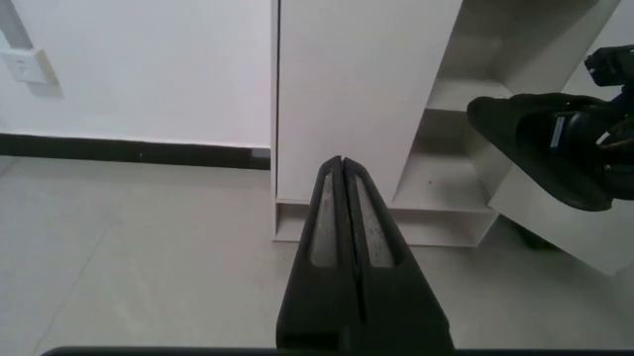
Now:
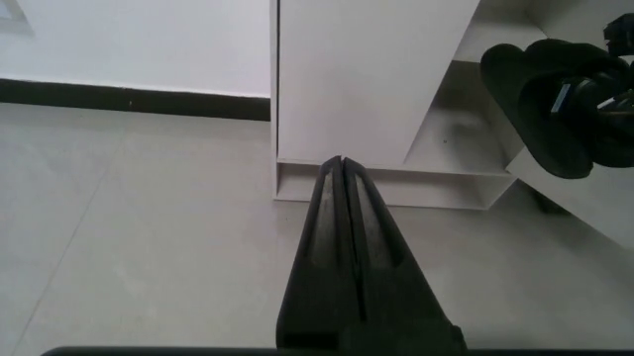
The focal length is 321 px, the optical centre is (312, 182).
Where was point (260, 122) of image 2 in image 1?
[259, 170]
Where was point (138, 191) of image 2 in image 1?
[143, 235]
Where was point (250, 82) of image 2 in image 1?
[250, 134]
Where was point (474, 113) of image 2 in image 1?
[454, 157]
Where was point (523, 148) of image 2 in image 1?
[501, 186]
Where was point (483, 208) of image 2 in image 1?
[472, 245]
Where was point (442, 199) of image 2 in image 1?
[431, 236]
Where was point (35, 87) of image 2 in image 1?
[54, 142]
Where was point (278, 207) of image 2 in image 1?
[277, 248]
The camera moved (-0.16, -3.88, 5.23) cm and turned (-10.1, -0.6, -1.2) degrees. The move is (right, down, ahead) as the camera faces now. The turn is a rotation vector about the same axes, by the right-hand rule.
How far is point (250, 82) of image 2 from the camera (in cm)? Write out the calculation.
In image 1: (250, 134)
Lens distortion: small
Without the rotation = (250, 134) rotated by (10.1, 0.6, 1.2) degrees = (253, 73)
Disparity in y = 73 - 82 = -9 px, too small to triangulate
Depth by eye ~ 83.0 cm
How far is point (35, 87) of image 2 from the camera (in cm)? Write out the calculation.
In image 1: (54, 142)
Lens distortion: small
Without the rotation = (54, 142) rotated by (10.1, 0.6, 1.2) degrees = (51, 78)
Disparity in x = 51 - 35 = 16 px
Pixels from centre = 51 - 312 = -261 px
Depth = (focal length * move right - pixels from centre * move ahead) / disparity = (321 * (-0.16) - (-261) * 5.23) / 16 = (-51.36 - (-1365.03)) / 16 = 1313.67 / 16 = 82.1 cm
